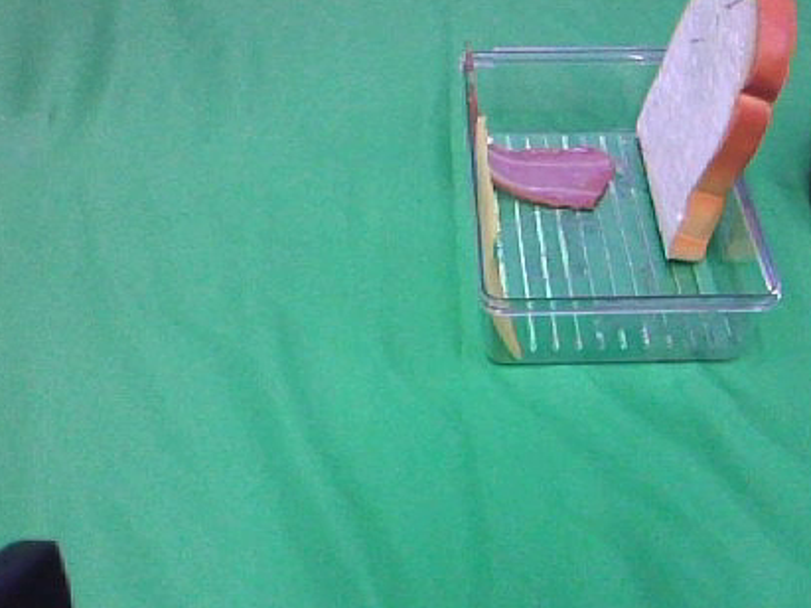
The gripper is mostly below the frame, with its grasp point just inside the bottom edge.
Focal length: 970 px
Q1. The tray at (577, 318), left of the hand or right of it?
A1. Right

